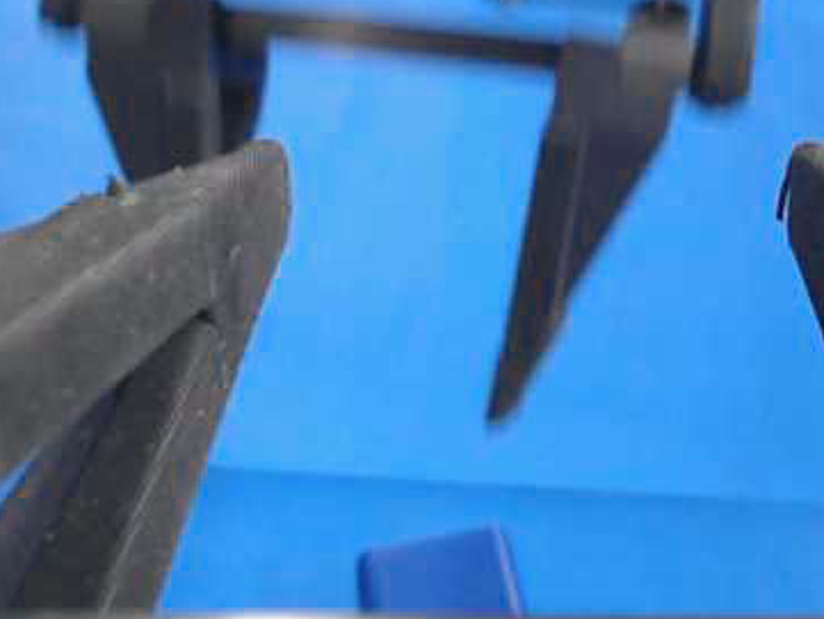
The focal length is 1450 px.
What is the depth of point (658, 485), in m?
0.428
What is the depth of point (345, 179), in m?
0.501
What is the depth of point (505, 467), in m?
0.429
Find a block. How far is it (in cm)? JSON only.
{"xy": [439, 569], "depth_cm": 37.7}
